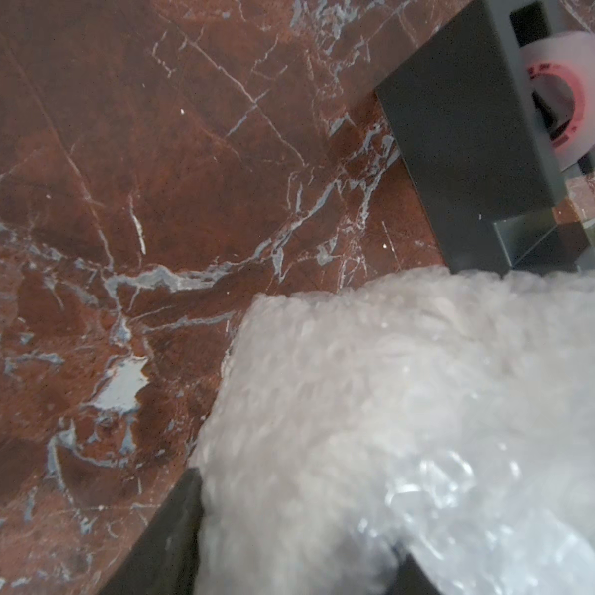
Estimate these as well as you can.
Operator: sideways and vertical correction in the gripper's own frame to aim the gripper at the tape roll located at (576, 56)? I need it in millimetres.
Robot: It's 111 millimetres right and 106 millimetres up.
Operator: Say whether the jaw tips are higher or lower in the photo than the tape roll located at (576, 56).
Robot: In the photo, the jaw tips appear lower than the tape roll located at (576, 56).
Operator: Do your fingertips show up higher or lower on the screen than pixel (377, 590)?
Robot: The fingertips are higher in the picture.
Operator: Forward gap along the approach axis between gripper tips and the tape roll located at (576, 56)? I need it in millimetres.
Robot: Around 81 millimetres forward.
